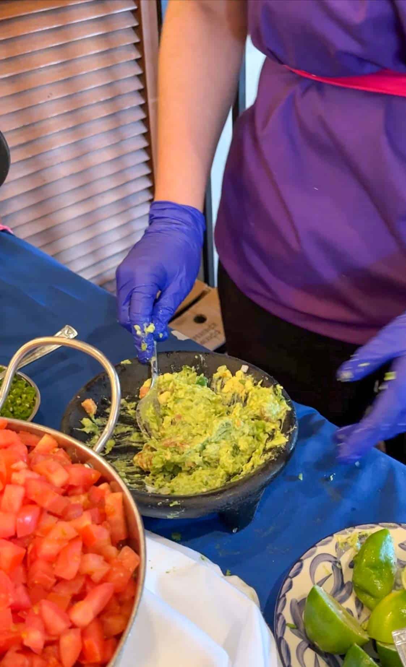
1. For a two-finger grasp, how wide is the purple nitrile glove at (159, 272) (centimetres)?
Width-wise, the purple nitrile glove at (159, 272) comes in at 8.2 centimeters.
2. Width of the lime wedge at (375, 568) please. I need it in centimetres.
In reality, the lime wedge at (375, 568) is 3.5 centimeters wide.
3. Estimate the real-world distance between the metal spoon at (149, 401) and the black molcajete bowl at (207, 502). I need it in centimetres.
In the real scene, the metal spoon at (149, 401) and the black molcajete bowl at (207, 502) are separated by 16.2 centimeters, point to point.
4. How much does the lime wedge at (375, 568) measure along its longest side (centimetres)?
From one end to the other, the lime wedge at (375, 568) is roughly 6.8 centimeters.
5. What's the depth to the purple nitrile glove at (159, 272) (centimetres)?
From the lens, the purple nitrile glove at (159, 272) is about 92.8 centimeters away.
6. At what distance from the camera does the lime wedge at (375, 568) appear (centimetres)?
From the viewpoint of this photo, the lime wedge at (375, 568) is 70.3 centimeters away.
